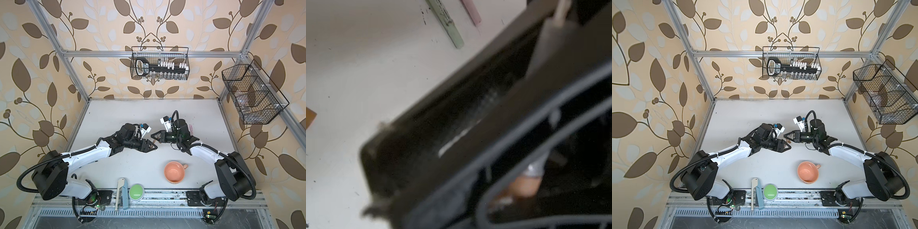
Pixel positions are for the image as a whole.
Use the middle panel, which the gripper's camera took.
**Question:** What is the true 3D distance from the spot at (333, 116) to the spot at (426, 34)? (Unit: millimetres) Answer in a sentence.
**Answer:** The vector from the spot at (333, 116) to the spot at (426, 34) has a length of 131 millimetres.

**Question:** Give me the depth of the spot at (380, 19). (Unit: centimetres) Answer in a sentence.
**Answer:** From the viewpoint of this photo, the spot at (380, 19) is 27.0 centimetres away.

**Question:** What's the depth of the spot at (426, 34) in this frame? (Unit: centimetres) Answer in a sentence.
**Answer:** The spot at (426, 34) sits 30.1 centimetres from the camera.

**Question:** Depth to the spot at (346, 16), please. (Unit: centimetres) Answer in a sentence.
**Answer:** The spot at (346, 16) appears at a camera distance of 24.9 centimetres.

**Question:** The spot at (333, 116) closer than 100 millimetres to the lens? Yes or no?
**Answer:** no

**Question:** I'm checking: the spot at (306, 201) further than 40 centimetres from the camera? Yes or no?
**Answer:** no

